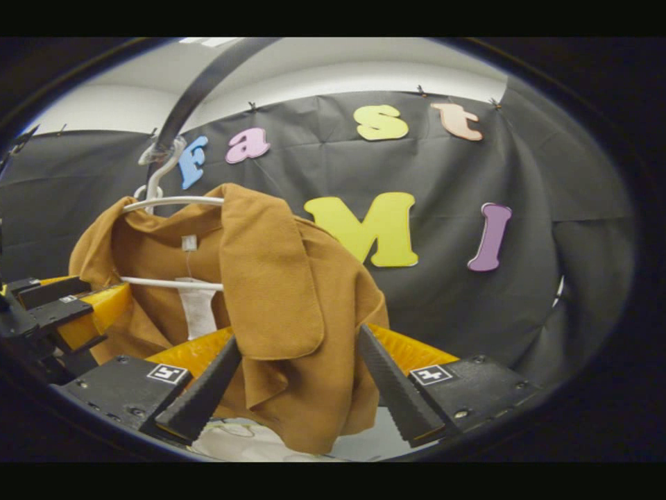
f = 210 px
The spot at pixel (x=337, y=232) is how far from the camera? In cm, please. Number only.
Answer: 66.5
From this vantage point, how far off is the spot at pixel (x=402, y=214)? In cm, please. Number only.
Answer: 60.7
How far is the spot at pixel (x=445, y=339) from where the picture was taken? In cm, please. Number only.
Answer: 63.5
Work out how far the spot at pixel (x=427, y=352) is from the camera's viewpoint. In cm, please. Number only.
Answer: 9.7
